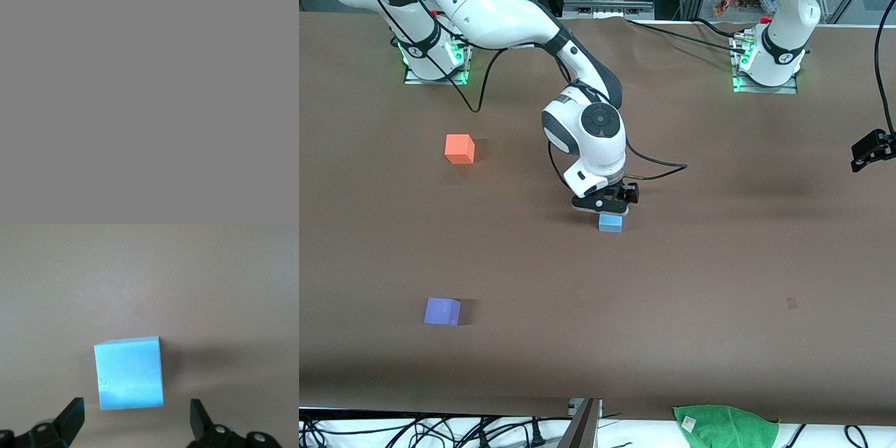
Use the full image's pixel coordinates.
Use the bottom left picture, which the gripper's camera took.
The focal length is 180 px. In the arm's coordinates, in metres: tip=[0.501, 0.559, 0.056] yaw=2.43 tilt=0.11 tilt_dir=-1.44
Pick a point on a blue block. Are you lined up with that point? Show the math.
Blue block: at (129, 373)
Where the gripper would land: (138, 402)
Gap right in the picture ≈ -0.006 m
Gap up in the picture ≈ 0.027 m
Picture right, in the arm's axes = (cos(yaw), sin(yaw)) = (cos(2.43), sin(2.43)) = (-0.757, 0.653)
Picture up, in the arm's axes = (-sin(yaw), cos(yaw)) = (-0.653, -0.757)
Move = gap right · picture right + gap up · picture up = -0.006 · (-0.757, 0.653) + 0.027 · (-0.653, -0.757) = (-0.013, -0.024) m
New position = tip + move = (0.501, 0.559) + (-0.013, -0.024) = (0.488, 0.535) m
Length of the move = √((-0.013)² + (-0.024)²) = 0.027 m
Lined up (within 0.02 m)? 0.027 ≥ 0.02, so no
